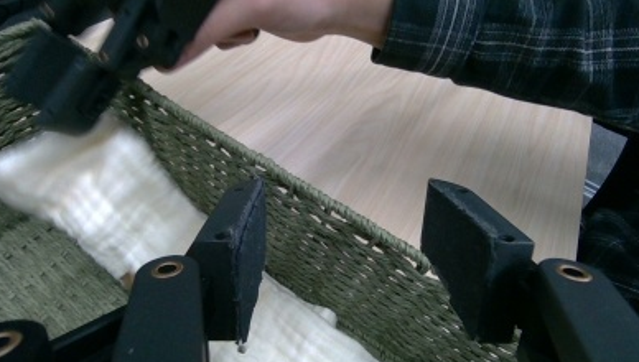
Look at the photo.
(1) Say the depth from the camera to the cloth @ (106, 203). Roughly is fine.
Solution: 0.26 meters
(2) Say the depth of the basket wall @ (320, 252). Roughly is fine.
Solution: 0.22 meters
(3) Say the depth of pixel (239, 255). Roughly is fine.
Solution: 0.07 meters
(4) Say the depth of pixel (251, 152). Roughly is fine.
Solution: 0.20 meters
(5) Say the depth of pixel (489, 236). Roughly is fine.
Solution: 0.07 meters
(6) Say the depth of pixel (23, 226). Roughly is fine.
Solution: 0.27 meters
